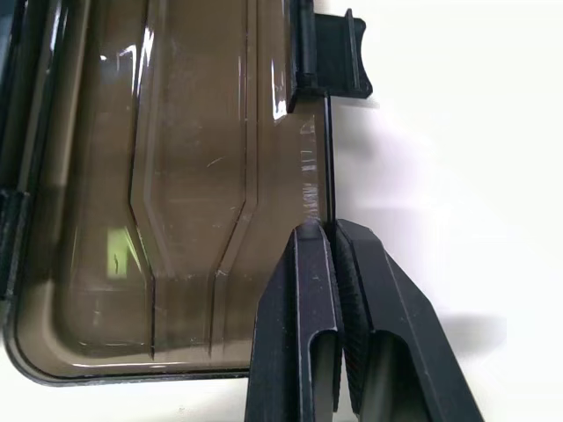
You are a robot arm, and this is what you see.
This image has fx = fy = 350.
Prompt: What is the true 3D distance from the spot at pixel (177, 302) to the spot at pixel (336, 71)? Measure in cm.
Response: 8.9 cm

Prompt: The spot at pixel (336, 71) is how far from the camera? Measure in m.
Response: 0.115 m

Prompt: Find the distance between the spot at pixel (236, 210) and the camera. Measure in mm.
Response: 107 mm

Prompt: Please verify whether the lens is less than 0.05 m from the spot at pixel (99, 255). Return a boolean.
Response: false

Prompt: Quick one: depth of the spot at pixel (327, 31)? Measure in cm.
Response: 11.9 cm

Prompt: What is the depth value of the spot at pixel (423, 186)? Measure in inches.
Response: 5.6 in

